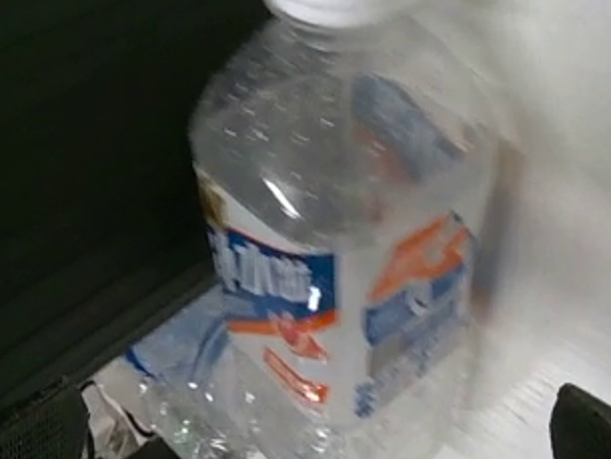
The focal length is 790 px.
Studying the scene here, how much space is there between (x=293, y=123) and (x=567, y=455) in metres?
0.088

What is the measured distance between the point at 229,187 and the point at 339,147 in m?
0.030

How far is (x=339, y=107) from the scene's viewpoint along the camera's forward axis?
6.59 inches

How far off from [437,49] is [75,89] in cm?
9.0

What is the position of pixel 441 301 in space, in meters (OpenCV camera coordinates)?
(0.036, 0.019, 0.203)

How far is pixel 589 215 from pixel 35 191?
13.6cm

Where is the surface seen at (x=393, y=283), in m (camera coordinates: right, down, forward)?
(0.021, 0.013, 0.185)

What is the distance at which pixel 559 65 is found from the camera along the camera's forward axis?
172 millimetres

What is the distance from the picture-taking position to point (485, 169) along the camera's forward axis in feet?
0.604

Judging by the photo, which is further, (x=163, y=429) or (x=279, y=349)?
(x=163, y=429)

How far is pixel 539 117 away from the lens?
18.3 cm

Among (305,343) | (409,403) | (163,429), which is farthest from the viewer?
(163,429)

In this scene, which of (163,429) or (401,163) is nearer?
(401,163)

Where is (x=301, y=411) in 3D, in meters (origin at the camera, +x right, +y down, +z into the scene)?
(-0.001, 0.052, 0.222)

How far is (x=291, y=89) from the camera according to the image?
171 millimetres

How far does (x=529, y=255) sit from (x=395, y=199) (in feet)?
0.191

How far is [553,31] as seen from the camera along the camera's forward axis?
0.554 feet

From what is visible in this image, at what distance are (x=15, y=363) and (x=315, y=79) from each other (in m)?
0.111

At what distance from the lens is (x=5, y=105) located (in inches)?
7.55

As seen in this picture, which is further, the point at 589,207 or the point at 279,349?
the point at 279,349

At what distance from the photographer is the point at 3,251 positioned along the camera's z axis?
19.9 centimetres

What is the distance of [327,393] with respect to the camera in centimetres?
20.9

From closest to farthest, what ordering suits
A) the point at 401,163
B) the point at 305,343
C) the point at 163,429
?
1. the point at 401,163
2. the point at 305,343
3. the point at 163,429
